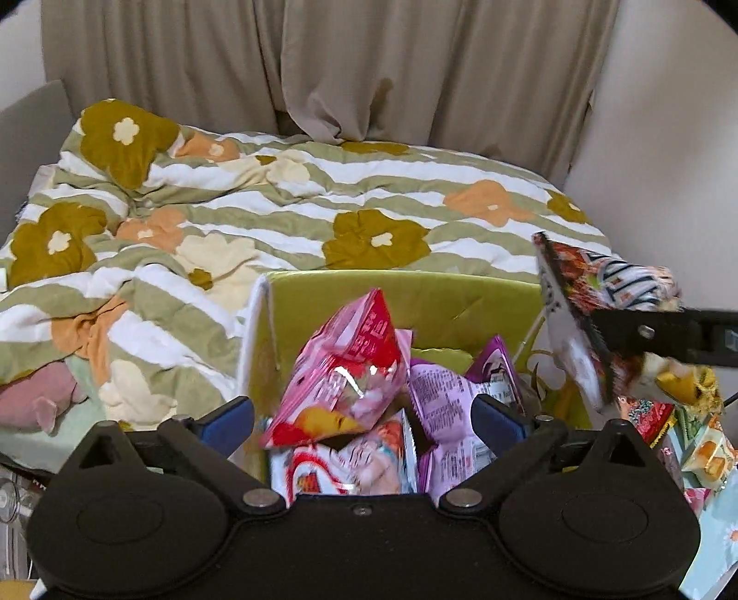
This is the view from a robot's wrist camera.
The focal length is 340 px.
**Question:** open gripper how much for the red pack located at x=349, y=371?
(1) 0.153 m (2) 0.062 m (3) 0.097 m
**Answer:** 2

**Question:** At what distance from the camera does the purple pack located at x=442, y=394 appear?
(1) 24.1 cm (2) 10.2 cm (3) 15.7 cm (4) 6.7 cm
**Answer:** 1

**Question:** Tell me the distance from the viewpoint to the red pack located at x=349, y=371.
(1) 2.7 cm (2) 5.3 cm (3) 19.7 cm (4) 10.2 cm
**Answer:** 3

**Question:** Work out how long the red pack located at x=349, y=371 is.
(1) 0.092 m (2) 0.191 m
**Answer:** 1

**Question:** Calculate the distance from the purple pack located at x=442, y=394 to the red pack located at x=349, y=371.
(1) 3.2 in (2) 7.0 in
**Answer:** 1

